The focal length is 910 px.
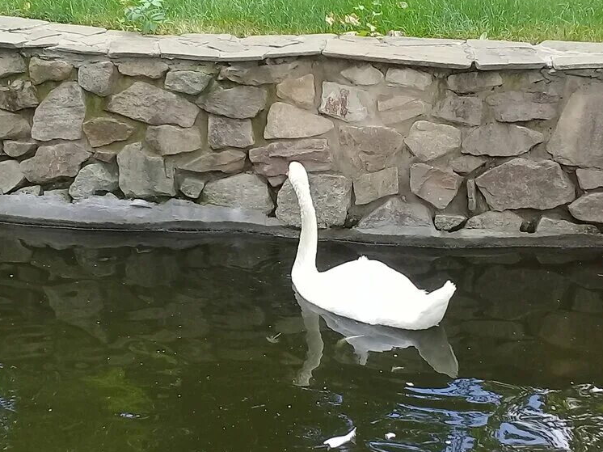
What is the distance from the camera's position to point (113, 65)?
467cm

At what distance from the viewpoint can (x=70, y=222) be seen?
15.9ft

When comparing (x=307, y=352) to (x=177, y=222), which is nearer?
(x=307, y=352)

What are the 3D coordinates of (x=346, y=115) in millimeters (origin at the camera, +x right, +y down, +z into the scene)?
(229, -566, 4634)

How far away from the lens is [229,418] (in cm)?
318

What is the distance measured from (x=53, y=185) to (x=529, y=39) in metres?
2.68

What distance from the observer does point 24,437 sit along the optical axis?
3061mm

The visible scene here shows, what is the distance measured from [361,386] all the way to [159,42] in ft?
7.39

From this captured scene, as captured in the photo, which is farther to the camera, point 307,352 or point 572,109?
point 572,109

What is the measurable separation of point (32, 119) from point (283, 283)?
1712 mm

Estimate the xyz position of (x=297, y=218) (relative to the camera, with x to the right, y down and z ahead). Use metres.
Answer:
(-0.02, -0.04, 4.74)

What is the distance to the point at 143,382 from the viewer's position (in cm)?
340

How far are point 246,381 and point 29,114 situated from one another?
7.41 feet

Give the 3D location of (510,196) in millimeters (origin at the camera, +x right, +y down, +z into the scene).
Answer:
(1073, -149, 4646)

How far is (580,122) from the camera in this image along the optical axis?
4520 millimetres

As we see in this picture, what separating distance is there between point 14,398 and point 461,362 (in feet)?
5.59

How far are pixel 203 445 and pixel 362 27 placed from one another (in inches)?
109

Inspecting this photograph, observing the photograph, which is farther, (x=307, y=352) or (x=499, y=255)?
(x=499, y=255)

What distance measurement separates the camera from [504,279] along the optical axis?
14.1 feet

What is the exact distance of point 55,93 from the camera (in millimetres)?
4765

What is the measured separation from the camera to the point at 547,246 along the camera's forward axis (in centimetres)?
465
